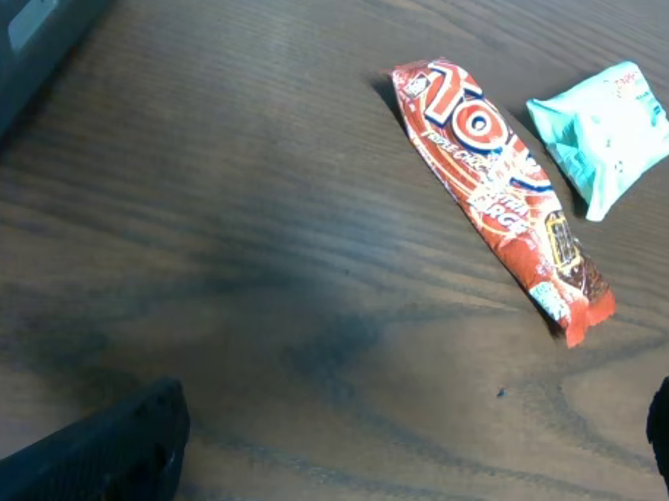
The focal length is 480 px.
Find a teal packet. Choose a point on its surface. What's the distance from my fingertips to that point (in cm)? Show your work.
Where the fingertips would meet: at (402, 407), depth ≈ 9.5 cm
Teal packet: at (606, 135), depth ≈ 27.9 cm
Forward = object depth − fingertip depth = 27.9 − 9.5 = 18.4 cm
Right of the fingertips ≈ 11.9 cm
Down from the fingertips ≈ -9.5 cm
Distance = √(forward² + right² + down²) = √(18.4² + 11.9² + (-9.5)²) = 23.9 cm
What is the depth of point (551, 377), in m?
0.228
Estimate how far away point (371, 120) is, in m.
0.245
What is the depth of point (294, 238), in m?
0.203
